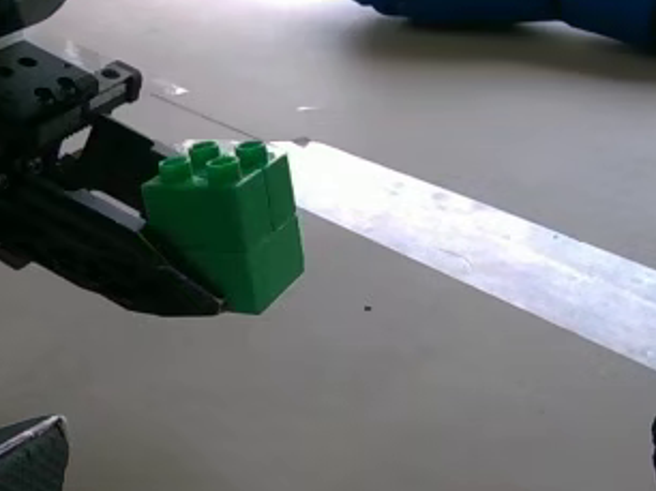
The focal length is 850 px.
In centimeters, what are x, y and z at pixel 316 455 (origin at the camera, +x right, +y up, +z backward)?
(-0.3, -6.0, -23.8)

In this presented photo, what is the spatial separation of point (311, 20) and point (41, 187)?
0.439 meters

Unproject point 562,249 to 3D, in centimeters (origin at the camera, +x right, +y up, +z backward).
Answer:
(9.1, -0.2, -33.6)

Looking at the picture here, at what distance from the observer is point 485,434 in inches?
9.65

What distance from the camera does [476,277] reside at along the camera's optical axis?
32.1 cm

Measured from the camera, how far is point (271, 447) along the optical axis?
0.792 feet

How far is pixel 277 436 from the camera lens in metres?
0.245

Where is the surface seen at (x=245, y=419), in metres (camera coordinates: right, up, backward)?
(-0.025, -0.053, -0.252)

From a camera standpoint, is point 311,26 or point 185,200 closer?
point 185,200

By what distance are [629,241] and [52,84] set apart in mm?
221

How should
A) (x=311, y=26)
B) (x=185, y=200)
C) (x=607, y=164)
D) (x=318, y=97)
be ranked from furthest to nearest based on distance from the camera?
(x=311, y=26) → (x=318, y=97) → (x=607, y=164) → (x=185, y=200)

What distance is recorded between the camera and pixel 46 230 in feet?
0.784

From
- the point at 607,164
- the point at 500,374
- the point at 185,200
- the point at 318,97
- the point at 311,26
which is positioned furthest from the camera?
the point at 311,26

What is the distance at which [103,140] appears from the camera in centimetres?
27.4

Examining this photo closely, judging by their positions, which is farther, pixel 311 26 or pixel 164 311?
pixel 311 26

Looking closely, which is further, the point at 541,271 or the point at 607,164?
the point at 607,164

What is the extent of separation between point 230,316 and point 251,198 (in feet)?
0.290

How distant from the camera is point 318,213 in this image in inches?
14.53

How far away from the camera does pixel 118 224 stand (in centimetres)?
23.0

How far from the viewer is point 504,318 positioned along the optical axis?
0.976 feet

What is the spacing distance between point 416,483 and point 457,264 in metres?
0.119

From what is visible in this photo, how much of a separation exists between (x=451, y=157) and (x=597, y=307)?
134 millimetres

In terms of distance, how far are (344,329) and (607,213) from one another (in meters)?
0.135
